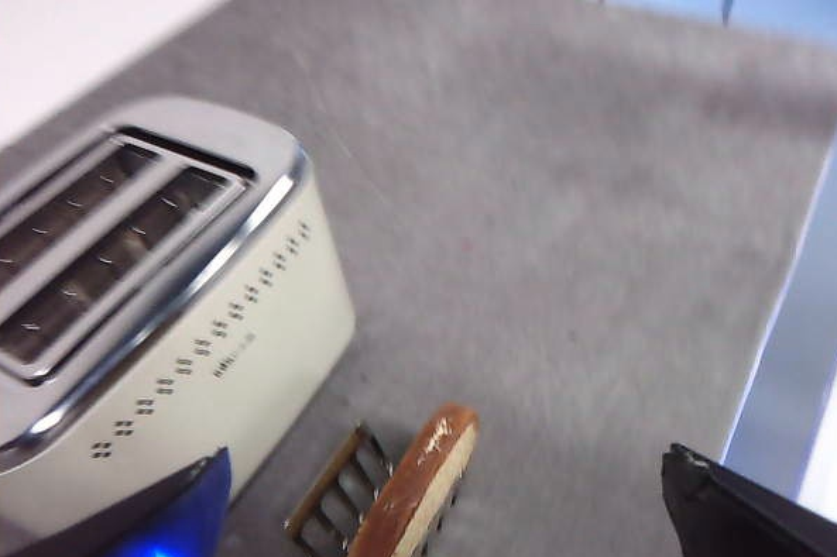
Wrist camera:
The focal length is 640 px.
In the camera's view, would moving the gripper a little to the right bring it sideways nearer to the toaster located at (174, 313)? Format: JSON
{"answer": "no"}
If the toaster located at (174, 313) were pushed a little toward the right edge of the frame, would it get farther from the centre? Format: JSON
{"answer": "no"}
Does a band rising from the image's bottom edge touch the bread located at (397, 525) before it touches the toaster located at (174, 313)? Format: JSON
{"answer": "yes"}
